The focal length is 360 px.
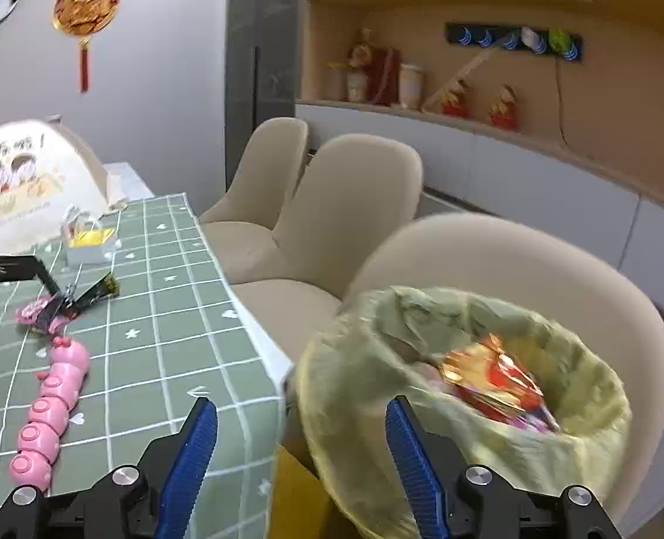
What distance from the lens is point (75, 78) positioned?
1424 mm

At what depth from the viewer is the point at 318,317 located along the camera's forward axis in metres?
0.968

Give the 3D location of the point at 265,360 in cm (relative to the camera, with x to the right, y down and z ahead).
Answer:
(-5.6, 7.7, 29.6)

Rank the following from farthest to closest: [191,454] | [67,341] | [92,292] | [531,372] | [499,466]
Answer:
[92,292] > [531,372] > [67,341] > [499,466] > [191,454]

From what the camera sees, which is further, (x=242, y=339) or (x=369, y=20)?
(x=369, y=20)

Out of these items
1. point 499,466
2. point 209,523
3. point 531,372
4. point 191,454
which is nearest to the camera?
point 191,454

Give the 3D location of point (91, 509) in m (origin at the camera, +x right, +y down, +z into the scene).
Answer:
(-0.049, 0.048, 0.050)

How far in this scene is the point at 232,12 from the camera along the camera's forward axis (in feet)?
5.466

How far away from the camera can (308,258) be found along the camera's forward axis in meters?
1.070

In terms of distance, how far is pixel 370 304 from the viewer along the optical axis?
26.8 centimetres

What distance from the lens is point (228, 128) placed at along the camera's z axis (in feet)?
6.575

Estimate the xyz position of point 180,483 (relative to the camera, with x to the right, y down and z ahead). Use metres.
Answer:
(-0.035, 0.050, 0.070)

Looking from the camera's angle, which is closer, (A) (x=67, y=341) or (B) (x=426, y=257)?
(A) (x=67, y=341)

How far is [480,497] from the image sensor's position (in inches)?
2.48

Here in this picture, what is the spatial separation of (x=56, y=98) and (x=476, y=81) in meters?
2.006

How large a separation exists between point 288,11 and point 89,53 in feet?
3.662

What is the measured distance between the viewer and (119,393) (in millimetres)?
239

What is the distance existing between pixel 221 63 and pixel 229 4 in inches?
15.70

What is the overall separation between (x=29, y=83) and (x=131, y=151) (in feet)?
2.597

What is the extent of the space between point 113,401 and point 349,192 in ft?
2.629

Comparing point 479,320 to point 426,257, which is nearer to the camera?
point 479,320

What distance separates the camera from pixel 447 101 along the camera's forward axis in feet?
3.483

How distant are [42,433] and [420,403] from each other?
0.239 meters
